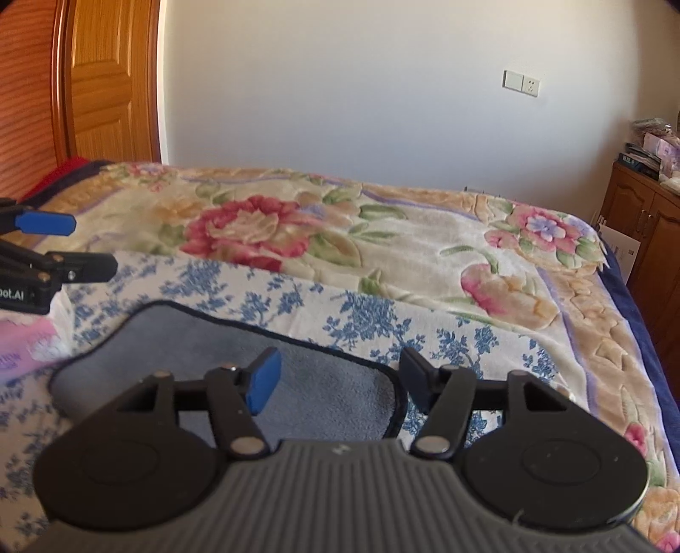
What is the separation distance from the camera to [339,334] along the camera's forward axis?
31.9 centimetres

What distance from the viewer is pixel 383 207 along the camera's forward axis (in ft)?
2.095

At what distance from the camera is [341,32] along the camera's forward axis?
3.575 ft

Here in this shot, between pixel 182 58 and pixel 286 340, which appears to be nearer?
pixel 286 340

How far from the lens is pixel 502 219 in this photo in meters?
0.622

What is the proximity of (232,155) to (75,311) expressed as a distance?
1465 millimetres

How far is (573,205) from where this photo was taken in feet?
3.964

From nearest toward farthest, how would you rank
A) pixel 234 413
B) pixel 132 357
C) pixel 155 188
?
pixel 234 413 < pixel 132 357 < pixel 155 188

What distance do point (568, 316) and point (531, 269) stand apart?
0.129 metres

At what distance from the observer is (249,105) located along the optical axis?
137.5 centimetres

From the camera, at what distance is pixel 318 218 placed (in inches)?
23.49

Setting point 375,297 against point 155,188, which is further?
point 155,188

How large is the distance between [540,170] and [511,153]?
169 millimetres

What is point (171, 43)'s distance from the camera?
1215 mm

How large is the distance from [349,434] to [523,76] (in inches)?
58.37

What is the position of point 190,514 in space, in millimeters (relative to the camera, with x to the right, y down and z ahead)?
(-24, 37, 35)

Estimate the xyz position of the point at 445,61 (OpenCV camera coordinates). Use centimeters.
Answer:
(44.3, -93.0, 106.1)

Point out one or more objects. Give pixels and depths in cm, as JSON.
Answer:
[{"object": "wooden door", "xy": [106, 81], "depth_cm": 99.9}]
